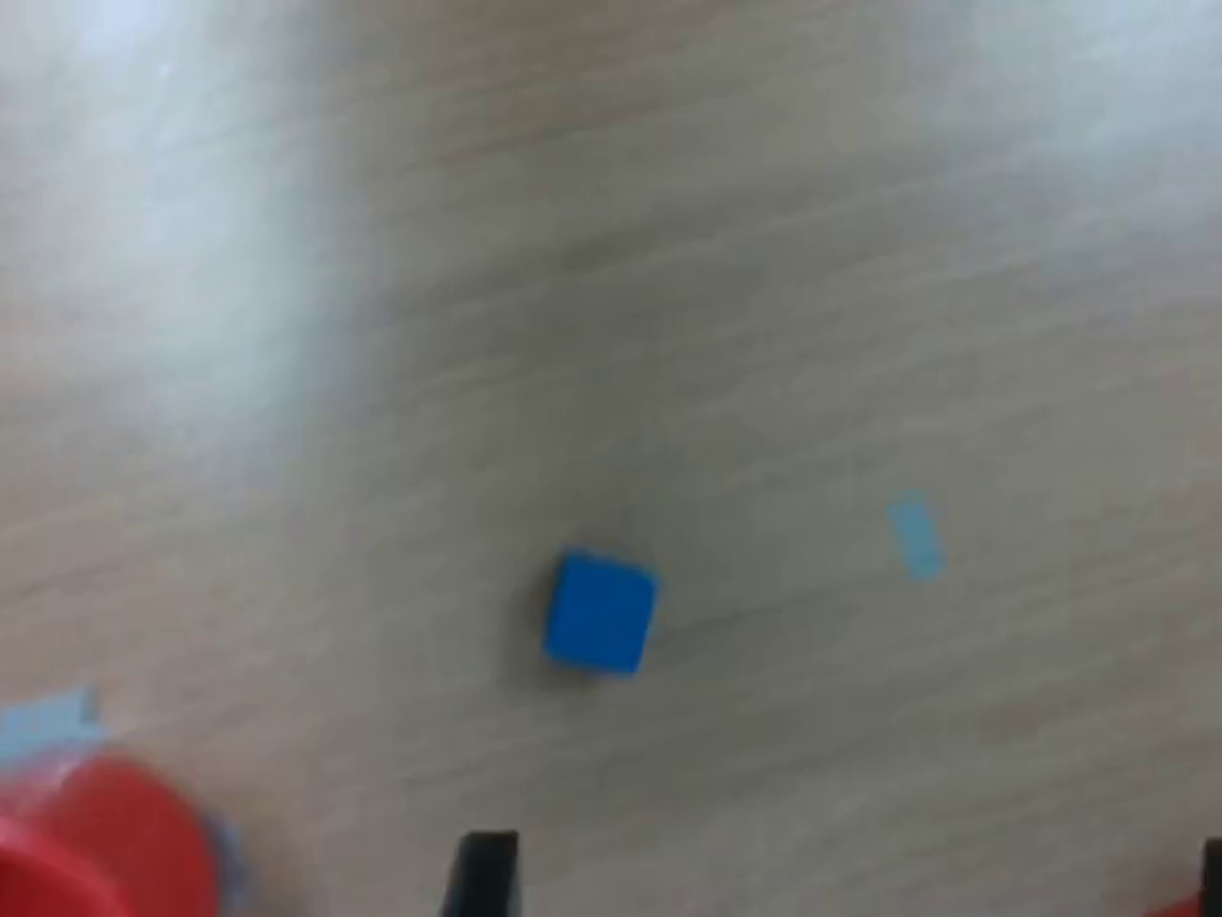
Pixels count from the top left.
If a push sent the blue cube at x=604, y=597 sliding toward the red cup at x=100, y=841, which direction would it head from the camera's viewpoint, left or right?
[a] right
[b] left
b

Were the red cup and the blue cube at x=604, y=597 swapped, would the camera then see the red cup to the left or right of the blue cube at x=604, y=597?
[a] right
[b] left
a

